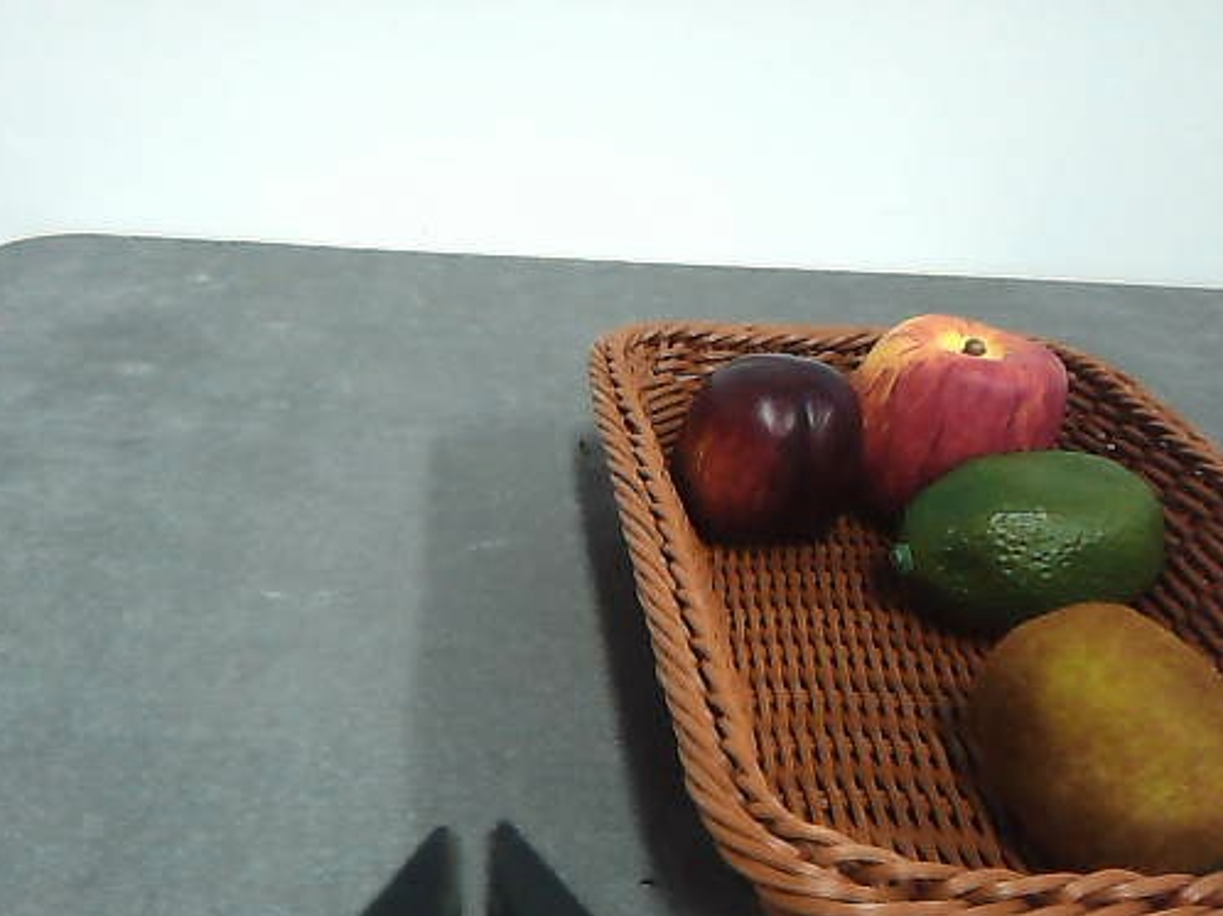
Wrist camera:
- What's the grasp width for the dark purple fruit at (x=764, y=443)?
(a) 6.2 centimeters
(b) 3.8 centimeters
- a
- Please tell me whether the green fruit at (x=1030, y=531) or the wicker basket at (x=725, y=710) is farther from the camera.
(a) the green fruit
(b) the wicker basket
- a
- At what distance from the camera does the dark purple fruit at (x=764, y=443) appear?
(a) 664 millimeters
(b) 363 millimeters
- b
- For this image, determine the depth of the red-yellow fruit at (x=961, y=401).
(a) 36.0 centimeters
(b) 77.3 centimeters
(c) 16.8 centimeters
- a
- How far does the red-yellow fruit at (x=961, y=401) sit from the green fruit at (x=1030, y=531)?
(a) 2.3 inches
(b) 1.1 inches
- a
